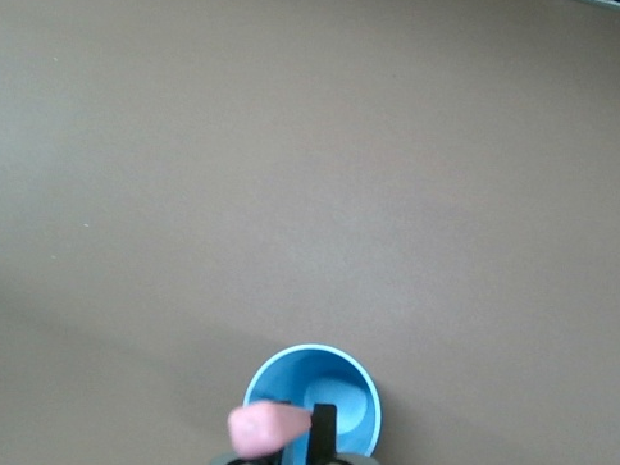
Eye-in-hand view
Say the depth of the blue cup at pixel (x=355, y=414). In cm, please. A rough figure will do. Leave out the unit. 36
Say the depth of point (x=87, y=292). In cm, please. A rough figure will do. Leave out the unit. 43
Say the depth of point (x=450, y=308). In cm, please. A rough figure will do. Leave out the unit. 37
Say the depth of point (x=301, y=90). In cm, please. A rough figure will do. Leave out the unit. 45
Say the depth of point (x=27, y=32). In cm, please. A rough figure will do. Leave out the unit. 52
Say the depth of point (x=615, y=452). In cm, please. A rough figure will do. Leave out the unit. 33
